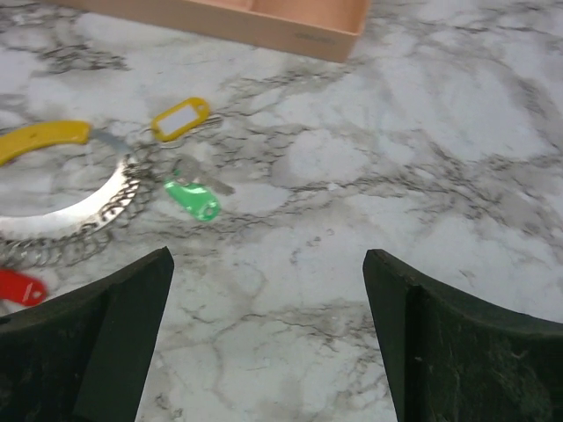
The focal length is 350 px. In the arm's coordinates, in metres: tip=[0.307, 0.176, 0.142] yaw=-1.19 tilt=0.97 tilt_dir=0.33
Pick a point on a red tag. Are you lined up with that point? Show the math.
Red tag: pixel (20, 289)
Spot straight below the gripper: (261, 249)
Error right in the image ≈ -0.179 m
Error up in the image ≈ -0.027 m
Image right, in the arm's axes = (cos(yaw), sin(yaw)) = (cos(-1.19), sin(-1.19)) = (0.372, -0.928)
Image up, in the arm's axes = (-sin(yaw), cos(yaw)) = (0.928, 0.372)
Move = error right * image right + error up * image up = -0.179 * (0.372, -0.928) + (-0.027) * (0.928, 0.372) = (-0.092, 0.156) m
Goal = tip + move = (0.307, 0.176) + (-0.092, 0.156) = (0.215, 0.332) m
Distance to move = sqrt((-0.092)^2 + 0.156^2) = 0.181 m
Lined up (within 0.02 m)? 0.181 >= 0.02, so no
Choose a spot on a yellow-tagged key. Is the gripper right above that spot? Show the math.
Yellow-tagged key: pixel (190, 113)
Spot straight below the gripper: (261, 249)
Error right in the image ≈ -0.057 m
Error up in the image ≈ 0.108 m
Image right, in the arm's axes = (cos(yaw), sin(yaw)) = (cos(-1.19), sin(-1.19)) = (0.372, -0.928)
Image up, in the arm's axes = (-sin(yaw), cos(yaw)) = (0.928, 0.372)
Move = error right * image right + error up * image up = -0.057 * (0.372, -0.928) + 0.108 * (0.928, 0.372) = (0.079, 0.093) m
Goal = tip + move = (0.307, 0.176) + (0.079, 0.093) = (0.386, 0.269) m
Distance to move = sqrt(0.079^2 + 0.093^2) = 0.122 m
Lined up (within 0.02 m)? 0.122 >= 0.02, so no
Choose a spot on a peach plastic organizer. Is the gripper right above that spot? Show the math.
Peach plastic organizer: pixel (315, 28)
Spot straight below the gripper: (261, 249)
Error right in the image ≈ 0.038 m
Error up in the image ≈ 0.158 m
Image right, in the arm's axes = (cos(yaw), sin(yaw)) = (cos(-1.19), sin(-1.19)) = (0.372, -0.928)
Image up, in the arm's axes = (-sin(yaw), cos(yaw)) = (0.928, 0.372)
Move = error right * image right + error up * image up = 0.038 * (0.372, -0.928) + 0.158 * (0.928, 0.372) = (0.161, 0.024) m
Goal = tip + move = (0.307, 0.176) + (0.161, 0.024) = (0.468, 0.200) m
Distance to move = sqrt(0.161^2 + 0.024^2) = 0.163 m
Lined up (within 0.02 m)? 0.163 >= 0.02, so no
